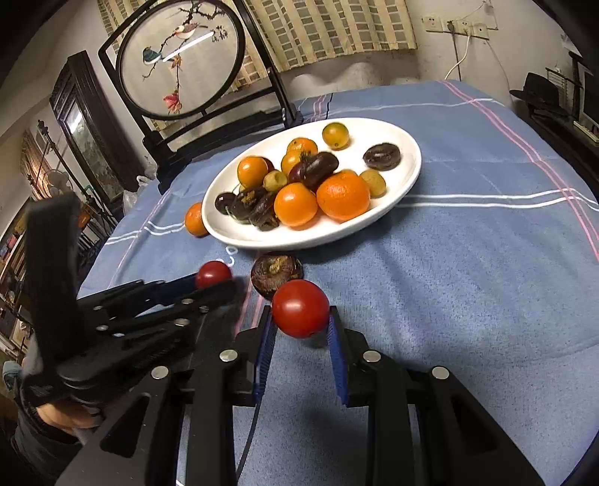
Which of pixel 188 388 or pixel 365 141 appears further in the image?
pixel 365 141

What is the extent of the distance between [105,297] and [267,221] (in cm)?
16.3

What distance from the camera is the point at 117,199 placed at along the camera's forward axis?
4.505 ft

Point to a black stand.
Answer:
[180, 64]

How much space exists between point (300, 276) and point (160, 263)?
21.7 cm

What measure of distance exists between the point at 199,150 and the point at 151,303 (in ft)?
1.42

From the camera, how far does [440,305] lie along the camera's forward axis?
0.13 meters

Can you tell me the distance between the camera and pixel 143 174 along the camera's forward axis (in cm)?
132.2

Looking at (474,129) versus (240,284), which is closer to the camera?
(240,284)

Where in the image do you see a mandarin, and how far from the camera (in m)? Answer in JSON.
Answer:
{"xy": [195, 220], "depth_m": 0.262}

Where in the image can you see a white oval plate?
(285,240)

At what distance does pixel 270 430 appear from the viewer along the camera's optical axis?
11.5 cm

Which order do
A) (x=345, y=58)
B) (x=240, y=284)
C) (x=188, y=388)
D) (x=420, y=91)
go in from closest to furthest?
1. (x=188, y=388)
2. (x=240, y=284)
3. (x=420, y=91)
4. (x=345, y=58)

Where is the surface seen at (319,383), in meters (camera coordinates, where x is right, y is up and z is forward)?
(0.012, -0.081, 0.128)

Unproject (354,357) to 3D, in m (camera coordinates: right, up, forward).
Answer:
(0.020, -0.039, 0.080)

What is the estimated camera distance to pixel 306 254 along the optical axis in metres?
0.20

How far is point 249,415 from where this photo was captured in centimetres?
12.5

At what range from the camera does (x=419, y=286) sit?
146 millimetres

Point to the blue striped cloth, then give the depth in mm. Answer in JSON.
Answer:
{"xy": [468, 262], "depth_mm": 141}

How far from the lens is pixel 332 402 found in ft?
0.39

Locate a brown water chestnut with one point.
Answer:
(276,271)

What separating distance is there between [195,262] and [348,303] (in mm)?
181
